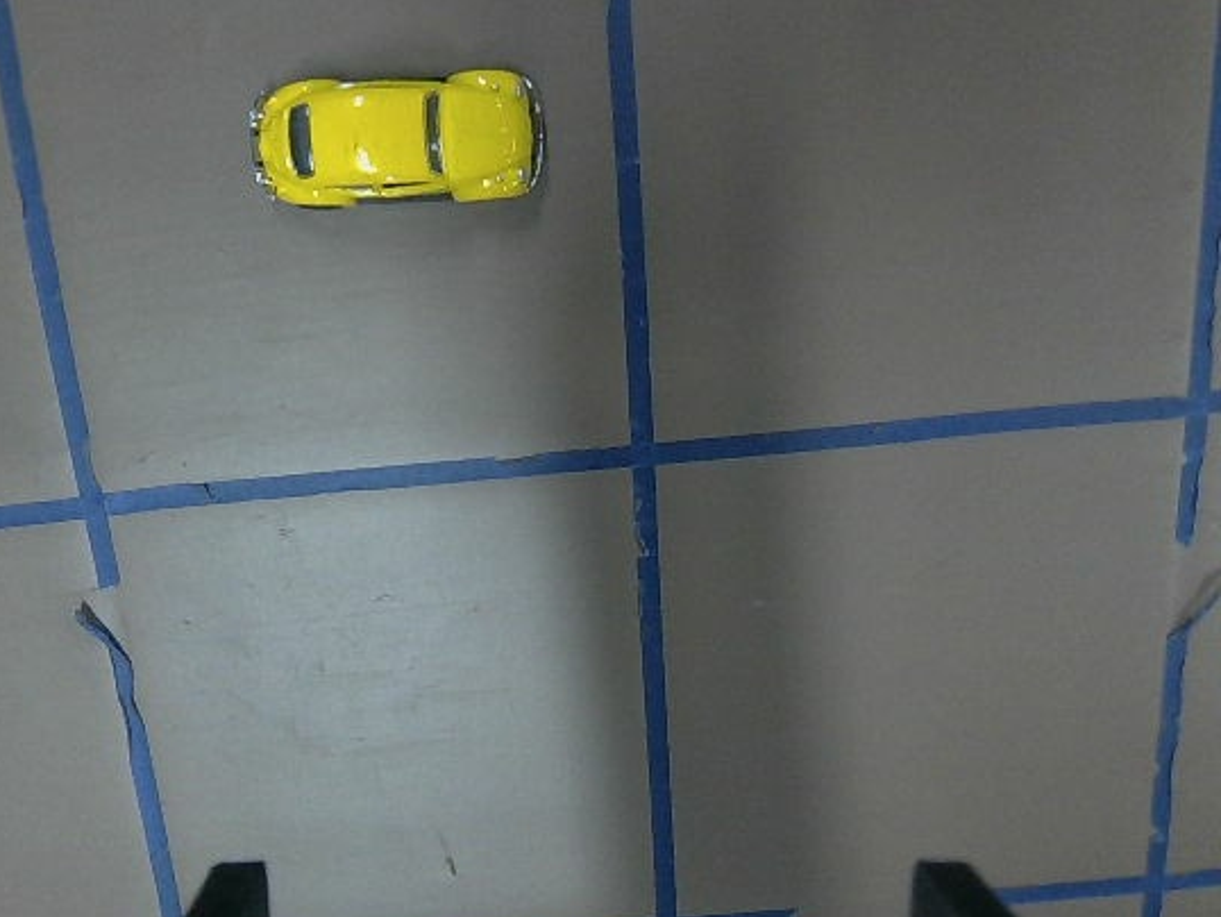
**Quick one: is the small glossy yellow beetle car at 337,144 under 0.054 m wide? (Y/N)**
Y.

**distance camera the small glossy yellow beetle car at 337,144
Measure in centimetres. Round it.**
39 cm.

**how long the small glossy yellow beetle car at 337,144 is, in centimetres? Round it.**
11 cm.

